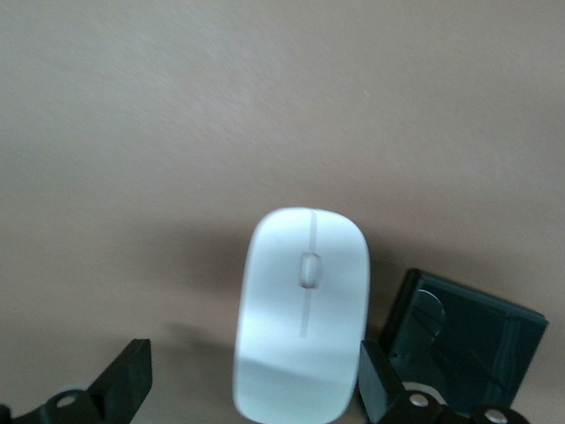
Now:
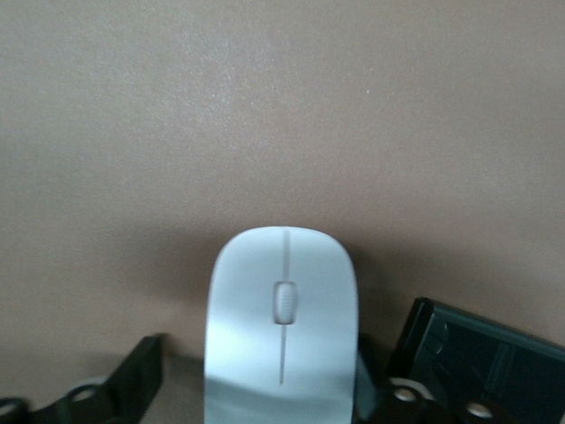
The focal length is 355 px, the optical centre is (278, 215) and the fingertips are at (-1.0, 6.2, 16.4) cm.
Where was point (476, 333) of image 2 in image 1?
[458, 298]
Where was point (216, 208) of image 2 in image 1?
[238, 194]
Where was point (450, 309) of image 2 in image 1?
[437, 277]
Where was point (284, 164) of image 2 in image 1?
[296, 156]
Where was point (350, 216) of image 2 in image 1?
[352, 199]
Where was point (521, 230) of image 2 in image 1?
[497, 211]
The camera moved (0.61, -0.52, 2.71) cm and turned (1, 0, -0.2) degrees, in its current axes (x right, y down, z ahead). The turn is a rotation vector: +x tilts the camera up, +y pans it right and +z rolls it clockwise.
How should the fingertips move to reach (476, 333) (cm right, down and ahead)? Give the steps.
In image 1: (458, 298)
Lens distortion: small
Corrected for the turn = (458, 298) rotated by (-1, 0, 0.2) degrees = (458, 305)
Disparity in y = 305 − 333 = -28 px
Pixels from centre = 305 − 215 = 90 px
Depth = (focal length × move down − pixels from centre × move ahead) / disparity = (355 × (-0.52) − 90 × 2.71) / (-28) = (-184.6 − 243.9) / (-28) = -428.5 / (-28) = 15.3 cm
Right of the camera = (x − centre x) × depth / focal length = (476 − 278) × 15.3 / 355 = 8.5 cm
Down from the camera = (y − centre y) × depth / focal length = (333 − 215) × 15.3 / 355 = 5.1 cm
Offset = (right, down, depth) − fingertips = (8.5, 5.1, 15.3) − (-1.0, 6.2, 16.4) = (9.5, -1.1, -1.1) cm
Between the fingers? no
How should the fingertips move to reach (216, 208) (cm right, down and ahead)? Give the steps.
In image 1: (238, 194)
Lens distortion: small
Corrected for the turn = (238, 194) rotated by (-1, 0, 0.2) degrees = (238, 200)
Disparity in x = 238 − 216 = 22 px
Pixels from centre = 238 − 278 = -40 px
Depth = (focal length × move right − pixels from centre × move ahead) / disparity = (355 × 0.61 − (-40) × 2.71) / 22 = (216.55 − (-108.4)) / 22 = 324.95 / 22 = 14.8 cm
Right of the camera = (x − centre x) × depth / focal length = (216 − 278) × 14.8 / 355 = -2.6 cm
Down from the camera = (y − centre y) × depth / focal length = (208 − 215) × 14.8 / 355 = -0.3 cm
Offset = (right, down, depth) − fingertips = (-2.6, -0.3, 14.8) − (-1.0, 6.2, 16.4) = (-1.6, -6.5, -1.6) cm
Between the fingers? no
